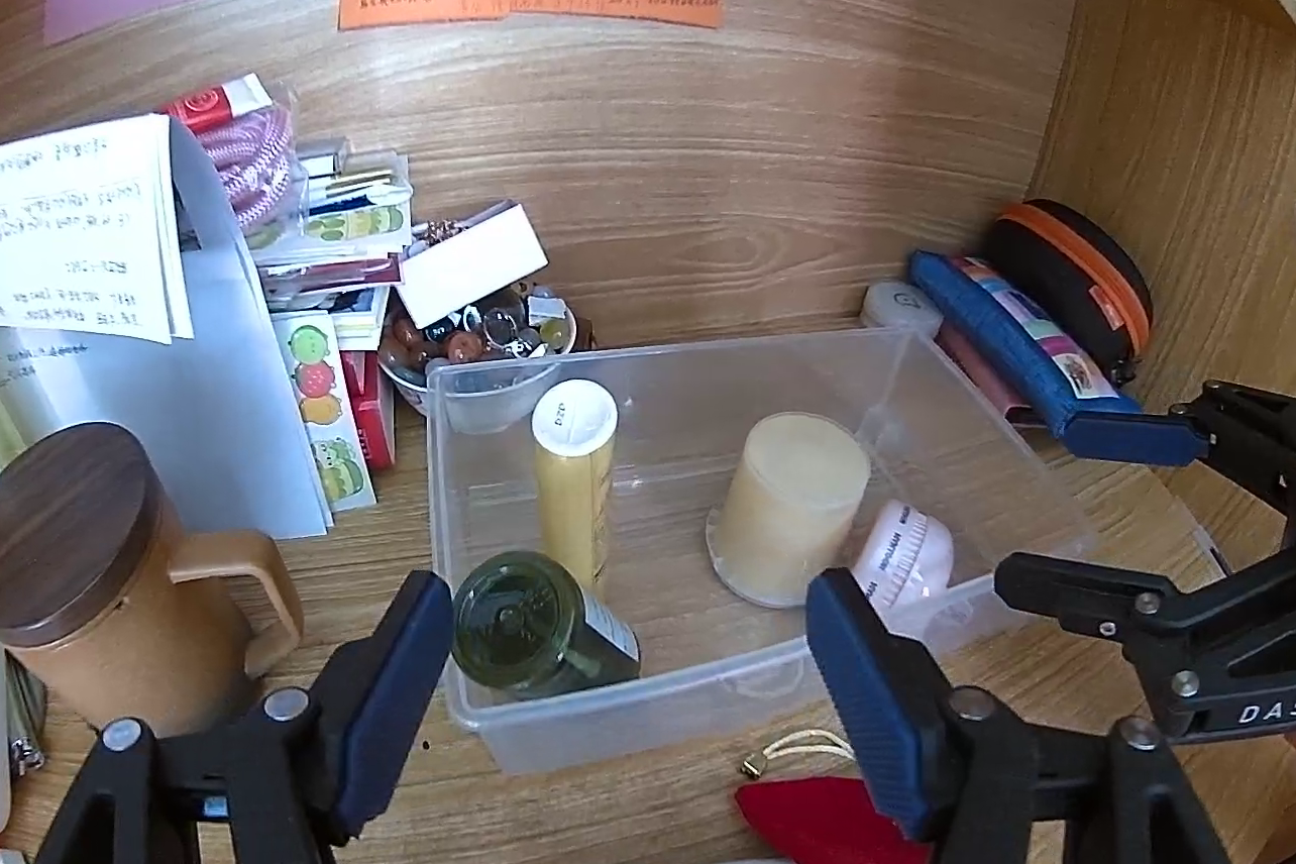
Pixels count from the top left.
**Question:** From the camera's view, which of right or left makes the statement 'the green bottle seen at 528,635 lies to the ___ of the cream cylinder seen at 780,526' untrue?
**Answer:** right

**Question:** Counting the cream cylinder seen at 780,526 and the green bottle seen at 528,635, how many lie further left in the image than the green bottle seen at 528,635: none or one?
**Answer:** none

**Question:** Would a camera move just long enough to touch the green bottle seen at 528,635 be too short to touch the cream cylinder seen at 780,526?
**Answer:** yes

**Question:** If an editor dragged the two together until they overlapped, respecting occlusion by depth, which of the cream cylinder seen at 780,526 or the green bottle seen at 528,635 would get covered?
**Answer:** the cream cylinder

